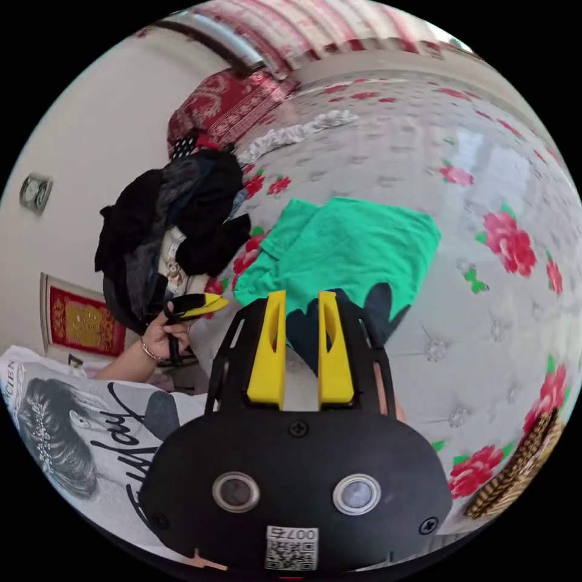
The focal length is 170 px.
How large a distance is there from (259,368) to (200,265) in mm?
458

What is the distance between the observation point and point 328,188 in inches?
13.54

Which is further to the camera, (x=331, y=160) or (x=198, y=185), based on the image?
(x=198, y=185)

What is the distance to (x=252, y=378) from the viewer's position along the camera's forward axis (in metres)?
0.066

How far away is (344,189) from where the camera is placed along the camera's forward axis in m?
0.321

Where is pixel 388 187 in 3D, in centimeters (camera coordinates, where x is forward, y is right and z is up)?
(26.8, 19.5, 22.5)

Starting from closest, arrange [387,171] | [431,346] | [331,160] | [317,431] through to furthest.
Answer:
1. [317,431]
2. [431,346]
3. [387,171]
4. [331,160]

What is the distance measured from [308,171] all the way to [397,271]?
0.376 m

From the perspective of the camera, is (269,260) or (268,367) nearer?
(268,367)

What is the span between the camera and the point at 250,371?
0.069 metres

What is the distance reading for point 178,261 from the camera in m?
0.444

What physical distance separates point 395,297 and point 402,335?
0.177ft

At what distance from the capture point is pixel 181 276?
0.492 m

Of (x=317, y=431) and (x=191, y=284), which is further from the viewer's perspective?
(x=191, y=284)

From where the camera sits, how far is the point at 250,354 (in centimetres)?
7.6

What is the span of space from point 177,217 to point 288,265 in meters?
0.440

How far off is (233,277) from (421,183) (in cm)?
48.4

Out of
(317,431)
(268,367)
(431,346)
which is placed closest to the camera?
(317,431)

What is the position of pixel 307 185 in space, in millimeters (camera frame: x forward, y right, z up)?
(381, 39, 291)

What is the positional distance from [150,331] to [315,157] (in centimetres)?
61.1

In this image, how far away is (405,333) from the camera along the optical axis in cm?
20.4

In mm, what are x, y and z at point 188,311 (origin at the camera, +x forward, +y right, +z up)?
(267, -183, -21)

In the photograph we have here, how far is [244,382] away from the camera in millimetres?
64
